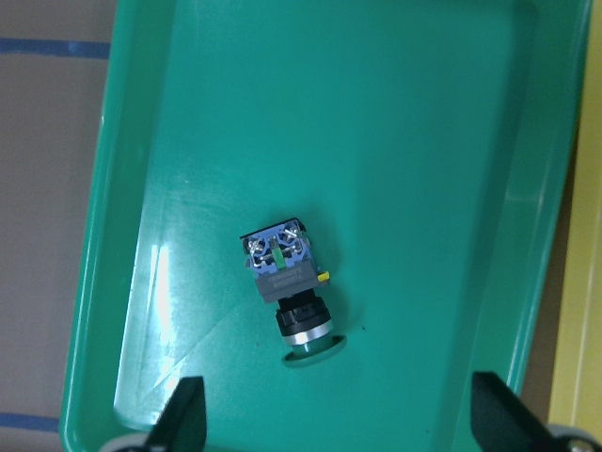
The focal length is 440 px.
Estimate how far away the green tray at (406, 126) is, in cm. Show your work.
Actual size ≈ 25.1 cm
Edges: (88, 224), (554, 226)
Size in the image = √((554 - 88)² + (226 - 224)²) = 466 px
Depth = focal length · actual size / size in the image = 440 · 25.1 / 466 = 23.7 cm
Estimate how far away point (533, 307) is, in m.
0.23
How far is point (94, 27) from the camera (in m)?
0.26
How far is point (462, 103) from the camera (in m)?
0.25
